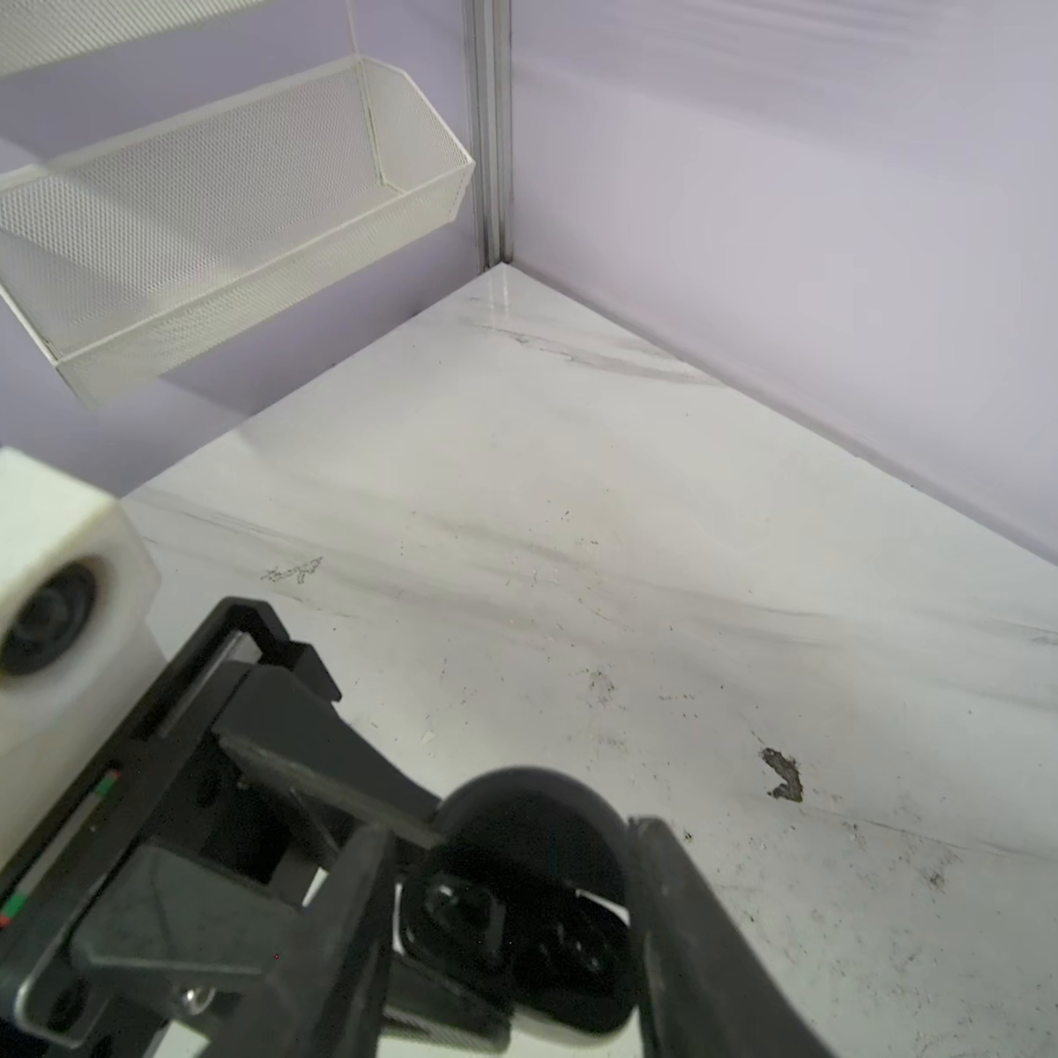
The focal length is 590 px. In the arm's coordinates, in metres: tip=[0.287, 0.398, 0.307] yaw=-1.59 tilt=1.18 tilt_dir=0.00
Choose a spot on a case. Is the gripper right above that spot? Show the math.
Case: pixel (529, 924)
Spot straight below the gripper: (511, 881)
Error right in the image ≈ 0.003 m
Error up in the image ≈ -0.005 m
Image right, in the arm's axes = (cos(yaw), sin(yaw)) = (cos(-1.59), sin(-1.59)) = (-0.019, -1.000)
Image up, in the arm's axes = (-sin(yaw), cos(yaw)) = (1.000, -0.019)
Move = error right * image right + error up * image up = 0.003 * (-0.019, -1.000) + (-0.005) * (1.000, -0.019) = (-0.005, -0.003) m
Target = tip + move = (0.287, 0.398) + (-0.005, -0.003) = (0.282, 0.395) m
Distance to move = sqrt((-0.005)^2 + (-0.003)^2) = 0.006 m
Lined up (within 0.02 m)? 0.006 < 0.02, so yes
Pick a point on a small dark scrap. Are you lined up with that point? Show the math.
Small dark scrap: pixel (785, 771)
Spot straight below the gripper: (511, 881)
Error right in the image ≈ 0.163 m
Error up in the image ≈ 0.110 m
Image right, in the arm's axes = (cos(yaw), sin(yaw)) = (cos(-1.59), sin(-1.59)) = (-0.019, -1.000)
Image up, in the arm's axes = (-sin(yaw), cos(yaw)) = (1.000, -0.019)
Move = error right * image right + error up * image up = 0.163 * (-0.019, -1.000) + 0.110 * (1.000, -0.019) = (0.107, -0.165) m
Target = tip + move = (0.287, 0.398) + (0.107, -0.165) = (0.394, 0.233) m
Distance to move = sqrt(0.107^2 + (-0.165)^2) = 0.197 m
Lined up (within 0.02 m)? 0.197 >= 0.02, so no
